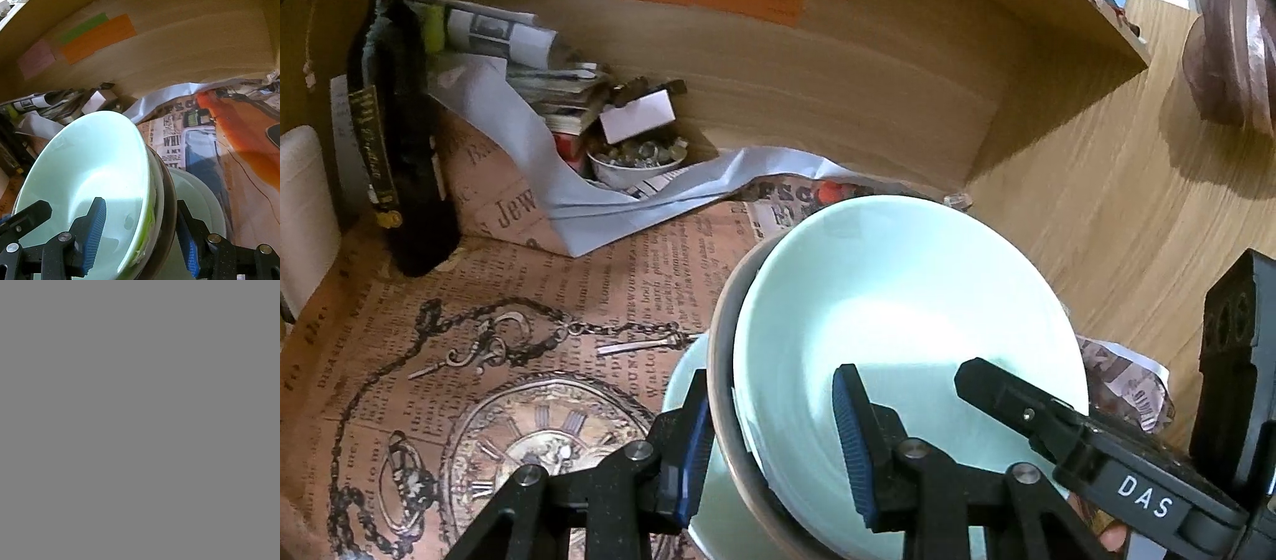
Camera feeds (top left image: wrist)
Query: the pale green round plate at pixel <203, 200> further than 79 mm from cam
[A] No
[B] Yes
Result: B
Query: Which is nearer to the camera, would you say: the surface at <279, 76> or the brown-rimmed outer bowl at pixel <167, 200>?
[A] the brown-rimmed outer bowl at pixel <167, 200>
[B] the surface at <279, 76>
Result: A
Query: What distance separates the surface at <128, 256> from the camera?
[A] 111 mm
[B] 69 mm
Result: B
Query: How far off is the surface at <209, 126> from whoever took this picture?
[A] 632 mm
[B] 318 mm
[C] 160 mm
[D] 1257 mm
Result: B
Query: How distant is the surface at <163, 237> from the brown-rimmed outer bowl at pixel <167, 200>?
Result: 23 mm
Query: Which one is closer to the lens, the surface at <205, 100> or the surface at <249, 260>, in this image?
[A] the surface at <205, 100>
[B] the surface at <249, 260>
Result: B
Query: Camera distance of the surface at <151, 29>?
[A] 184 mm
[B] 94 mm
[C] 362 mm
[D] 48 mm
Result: C
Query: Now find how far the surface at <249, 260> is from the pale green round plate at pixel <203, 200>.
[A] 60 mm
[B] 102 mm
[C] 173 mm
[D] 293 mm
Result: B
